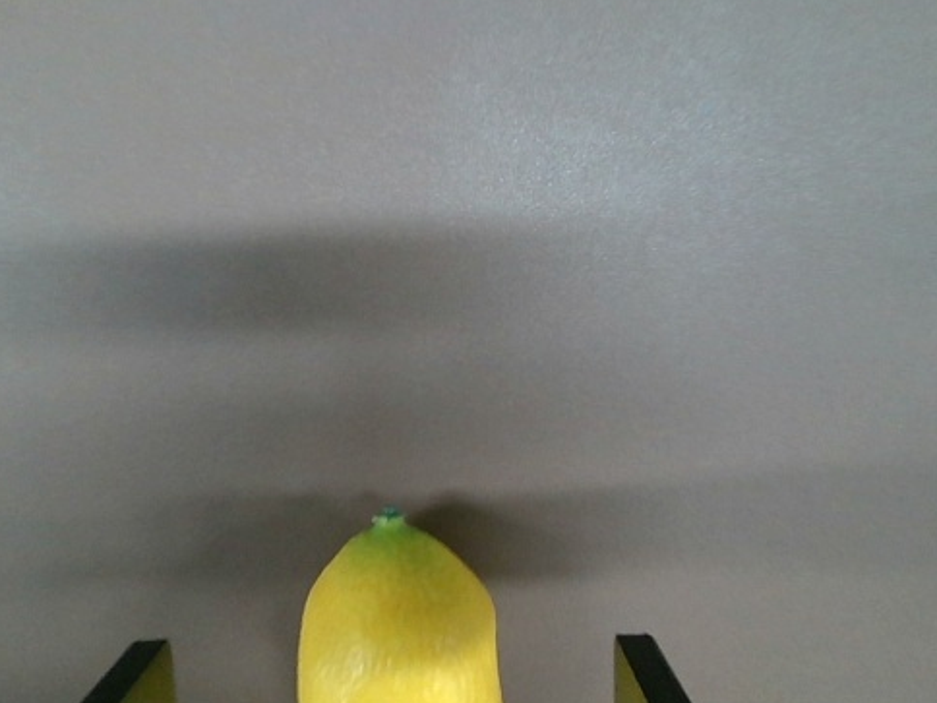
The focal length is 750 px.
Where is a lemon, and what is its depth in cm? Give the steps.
Location: (399, 672)
Edges: (297, 672), (498, 672)
Span in the image = 498 - 297 = 201 px
True span ≈ 5.6 cm
Depth = focal length * true span / span in the image = 750 * 5.6 / 201 = 20.9 cm
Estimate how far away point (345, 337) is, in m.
0.23
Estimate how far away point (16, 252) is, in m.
0.23
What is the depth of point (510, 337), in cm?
22.8
